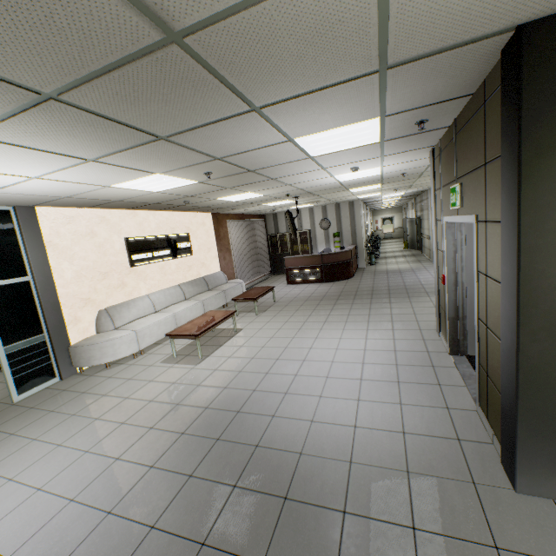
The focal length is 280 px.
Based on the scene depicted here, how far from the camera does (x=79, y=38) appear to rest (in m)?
1.34

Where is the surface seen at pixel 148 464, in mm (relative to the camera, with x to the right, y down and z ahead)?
(-1392, 1998, 2980)

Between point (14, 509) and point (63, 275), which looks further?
point (63, 275)

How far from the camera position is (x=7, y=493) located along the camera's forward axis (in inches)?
111

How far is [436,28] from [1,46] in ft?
7.47

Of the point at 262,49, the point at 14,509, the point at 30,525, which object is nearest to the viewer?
the point at 262,49

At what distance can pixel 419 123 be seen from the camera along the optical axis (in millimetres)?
3213

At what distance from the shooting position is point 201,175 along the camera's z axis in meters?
4.42

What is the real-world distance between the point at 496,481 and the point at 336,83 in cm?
345

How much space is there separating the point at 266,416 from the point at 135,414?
1.92 meters

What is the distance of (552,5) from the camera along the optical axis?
1543mm

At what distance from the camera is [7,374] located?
4641 millimetres

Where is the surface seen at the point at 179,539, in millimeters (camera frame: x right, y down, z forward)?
(-771, 2048, 2174)

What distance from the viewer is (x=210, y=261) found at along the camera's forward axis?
1020 centimetres

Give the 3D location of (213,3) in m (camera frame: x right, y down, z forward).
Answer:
(-0.29, -1.23, 1.24)

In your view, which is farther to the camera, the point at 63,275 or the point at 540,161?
the point at 63,275

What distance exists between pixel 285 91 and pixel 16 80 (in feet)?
5.42

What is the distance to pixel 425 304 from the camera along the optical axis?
7.02 metres

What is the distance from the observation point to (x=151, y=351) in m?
6.26

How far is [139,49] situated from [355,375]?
13.9ft

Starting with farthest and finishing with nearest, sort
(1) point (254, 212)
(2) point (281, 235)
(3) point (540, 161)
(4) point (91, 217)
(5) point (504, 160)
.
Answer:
(2) point (281, 235) → (1) point (254, 212) → (4) point (91, 217) → (5) point (504, 160) → (3) point (540, 161)

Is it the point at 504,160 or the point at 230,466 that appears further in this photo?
the point at 230,466

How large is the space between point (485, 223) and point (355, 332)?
12.1 feet
